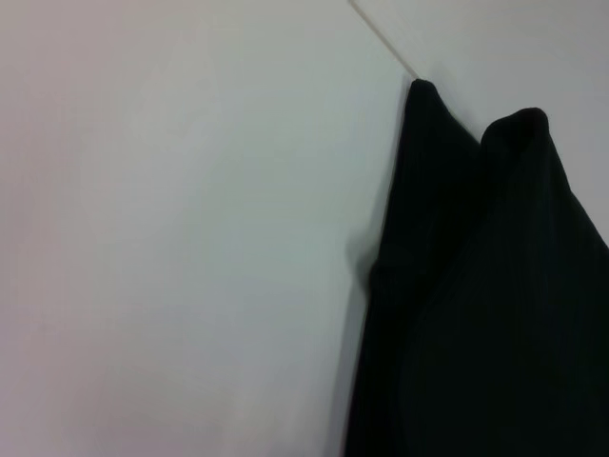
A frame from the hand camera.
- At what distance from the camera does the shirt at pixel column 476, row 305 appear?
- ~22.8 cm
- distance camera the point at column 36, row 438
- ~13.4 cm
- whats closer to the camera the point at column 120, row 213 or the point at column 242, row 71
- the point at column 120, row 213
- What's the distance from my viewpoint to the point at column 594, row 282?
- ~30.6 cm
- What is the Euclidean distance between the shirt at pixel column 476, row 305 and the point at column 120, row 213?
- ~14.0 cm
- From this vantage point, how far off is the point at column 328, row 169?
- ~23.4 cm
